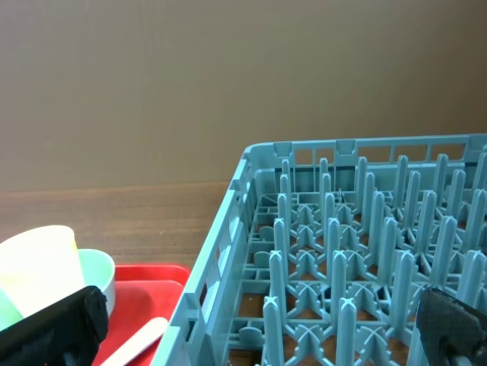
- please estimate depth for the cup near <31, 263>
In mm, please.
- 297mm.
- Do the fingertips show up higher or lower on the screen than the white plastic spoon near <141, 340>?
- Higher.
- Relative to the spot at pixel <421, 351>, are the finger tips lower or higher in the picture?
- Higher.
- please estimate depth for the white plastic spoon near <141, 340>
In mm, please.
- 305mm.
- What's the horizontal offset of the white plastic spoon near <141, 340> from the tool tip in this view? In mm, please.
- 113mm to the left.
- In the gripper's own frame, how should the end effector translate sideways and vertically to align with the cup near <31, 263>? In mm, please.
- 210mm to the left and 120mm down.
